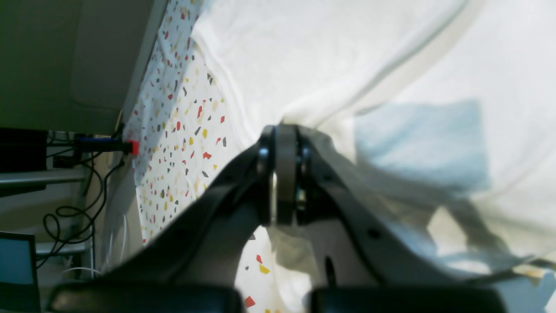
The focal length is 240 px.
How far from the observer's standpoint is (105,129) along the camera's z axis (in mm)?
579

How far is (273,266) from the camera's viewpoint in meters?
0.187

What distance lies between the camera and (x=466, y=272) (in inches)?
4.02

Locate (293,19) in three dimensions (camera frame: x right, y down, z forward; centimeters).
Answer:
(0.8, -10.7, 18.0)

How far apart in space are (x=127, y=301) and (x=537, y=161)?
133mm

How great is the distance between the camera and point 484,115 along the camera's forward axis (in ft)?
0.323

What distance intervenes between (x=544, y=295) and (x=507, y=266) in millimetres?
13

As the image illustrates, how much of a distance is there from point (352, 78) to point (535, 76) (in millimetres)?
79

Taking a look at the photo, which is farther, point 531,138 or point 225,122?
point 225,122

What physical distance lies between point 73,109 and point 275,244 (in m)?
0.578

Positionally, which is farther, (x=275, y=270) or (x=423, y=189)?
(x=275, y=270)

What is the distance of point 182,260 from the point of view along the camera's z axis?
0.055 metres

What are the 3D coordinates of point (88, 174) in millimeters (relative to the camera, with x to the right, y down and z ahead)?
(-760, 62, 917)

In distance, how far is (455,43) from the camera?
10.6cm

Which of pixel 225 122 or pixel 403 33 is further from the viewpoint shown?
pixel 225 122

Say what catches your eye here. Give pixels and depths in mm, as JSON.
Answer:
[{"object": "T-shirt", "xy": [347, 52], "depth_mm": 146}]

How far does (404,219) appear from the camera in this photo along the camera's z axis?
0.383 ft

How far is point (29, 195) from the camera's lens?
1.106 metres
